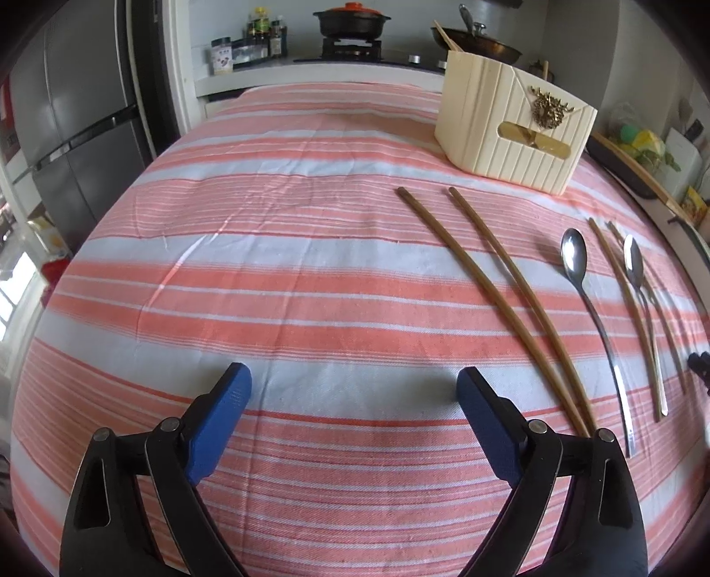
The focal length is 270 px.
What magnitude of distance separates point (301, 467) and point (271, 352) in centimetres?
5.4

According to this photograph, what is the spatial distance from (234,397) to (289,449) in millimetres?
30

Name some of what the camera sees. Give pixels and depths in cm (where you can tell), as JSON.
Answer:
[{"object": "fridge", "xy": [66, 124]}, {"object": "cream ribbed utensil holder", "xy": [514, 129], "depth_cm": 19.5}, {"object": "pot", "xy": [350, 19]}, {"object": "steel spoon", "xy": [574, 256], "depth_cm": 16.0}]

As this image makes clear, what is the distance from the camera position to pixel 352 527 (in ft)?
0.247

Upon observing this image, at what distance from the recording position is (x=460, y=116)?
216mm

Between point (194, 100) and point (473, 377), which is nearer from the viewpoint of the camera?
point (473, 377)

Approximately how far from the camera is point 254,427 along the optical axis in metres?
0.099

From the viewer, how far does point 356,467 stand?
0.092 meters

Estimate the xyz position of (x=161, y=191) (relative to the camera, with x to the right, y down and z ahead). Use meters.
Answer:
(-0.184, -0.098, 0.203)

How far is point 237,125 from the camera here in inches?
11.95

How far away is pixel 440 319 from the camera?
137 mm

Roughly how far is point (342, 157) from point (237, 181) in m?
0.100

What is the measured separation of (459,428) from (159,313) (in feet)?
0.543

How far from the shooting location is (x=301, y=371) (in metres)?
0.117

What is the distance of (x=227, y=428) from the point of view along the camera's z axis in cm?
8.3

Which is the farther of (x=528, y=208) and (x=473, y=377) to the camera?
(x=528, y=208)

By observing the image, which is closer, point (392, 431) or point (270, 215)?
point (392, 431)

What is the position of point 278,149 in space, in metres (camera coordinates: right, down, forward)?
(-0.075, -0.147, 0.245)
